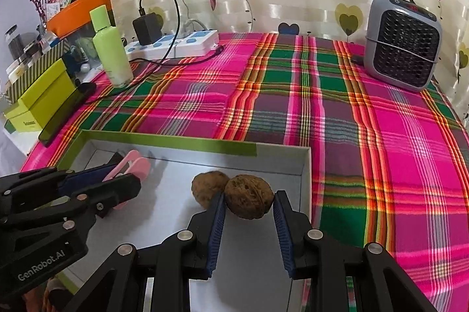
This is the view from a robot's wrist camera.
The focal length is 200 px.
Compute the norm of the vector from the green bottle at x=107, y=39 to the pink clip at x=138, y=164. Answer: 25.0 centimetres
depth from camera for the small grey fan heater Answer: 16.6 centimetres
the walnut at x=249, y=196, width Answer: 2.8 centimetres
